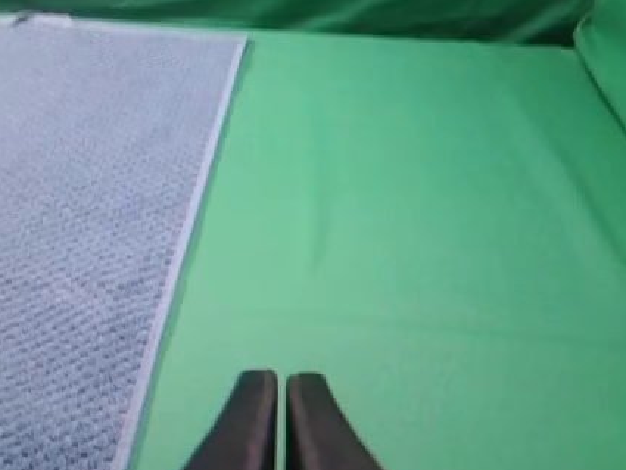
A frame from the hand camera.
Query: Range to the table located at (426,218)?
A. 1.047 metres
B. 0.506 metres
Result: B.
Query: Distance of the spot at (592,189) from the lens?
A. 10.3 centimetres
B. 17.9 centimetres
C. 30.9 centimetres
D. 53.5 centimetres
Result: D.
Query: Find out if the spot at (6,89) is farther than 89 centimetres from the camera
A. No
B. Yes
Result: A.
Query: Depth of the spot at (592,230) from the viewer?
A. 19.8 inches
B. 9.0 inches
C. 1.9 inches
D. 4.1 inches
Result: A.
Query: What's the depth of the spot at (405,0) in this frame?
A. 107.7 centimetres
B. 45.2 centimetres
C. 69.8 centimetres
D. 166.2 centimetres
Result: C.
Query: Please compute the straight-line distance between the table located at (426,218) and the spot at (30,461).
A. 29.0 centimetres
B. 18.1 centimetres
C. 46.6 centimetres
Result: A.
